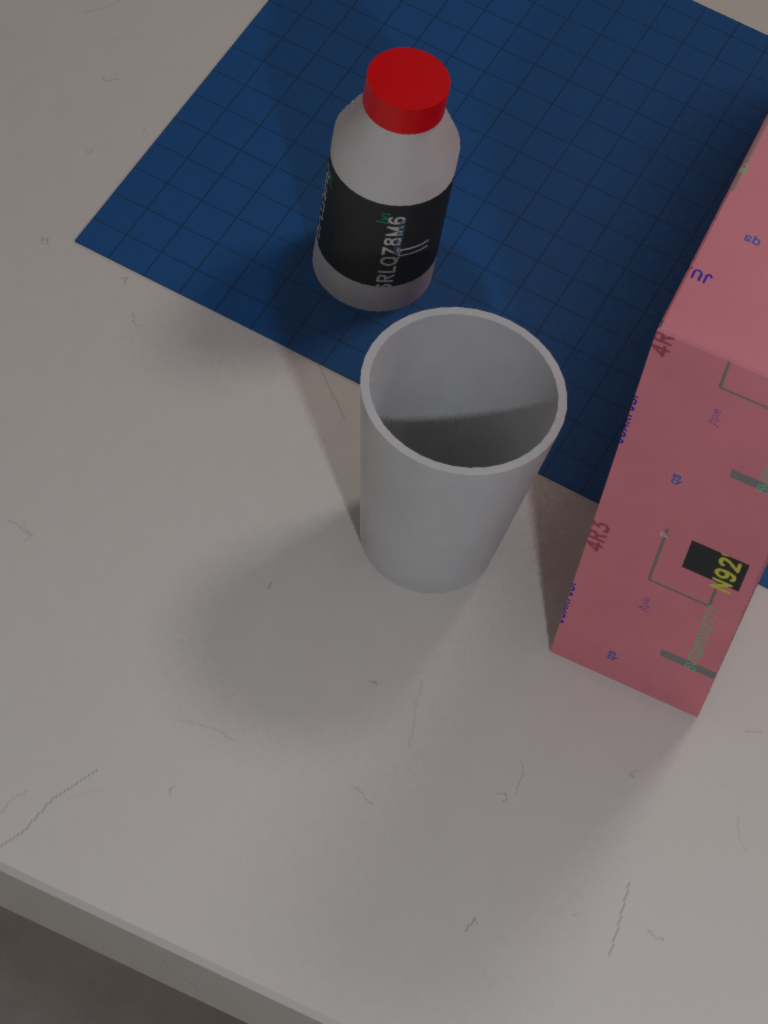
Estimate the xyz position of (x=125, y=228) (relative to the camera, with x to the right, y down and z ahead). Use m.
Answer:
(-0.099, -0.108, 1.108)

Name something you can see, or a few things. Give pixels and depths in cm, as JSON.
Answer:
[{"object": "cup", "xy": [452, 417], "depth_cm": 102.9}]

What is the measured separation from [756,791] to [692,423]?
0.166 meters

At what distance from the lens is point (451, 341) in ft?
3.284

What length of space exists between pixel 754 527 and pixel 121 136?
342mm

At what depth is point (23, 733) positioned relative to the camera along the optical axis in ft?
3.212

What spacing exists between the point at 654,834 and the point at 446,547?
4.78 inches

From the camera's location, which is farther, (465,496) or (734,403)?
(465,496)

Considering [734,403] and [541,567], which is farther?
[541,567]

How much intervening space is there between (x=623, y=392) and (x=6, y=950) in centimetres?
90.5

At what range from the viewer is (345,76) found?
116.7cm

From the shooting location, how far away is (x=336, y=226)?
1072 millimetres

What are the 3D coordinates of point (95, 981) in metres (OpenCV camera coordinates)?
(-0.186, 0.302, 1.864)

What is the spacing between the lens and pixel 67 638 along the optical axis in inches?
39.46

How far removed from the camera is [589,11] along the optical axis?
1.205 m

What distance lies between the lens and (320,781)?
983 millimetres

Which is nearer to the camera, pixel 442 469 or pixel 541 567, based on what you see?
pixel 442 469

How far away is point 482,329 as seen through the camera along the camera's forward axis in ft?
3.266
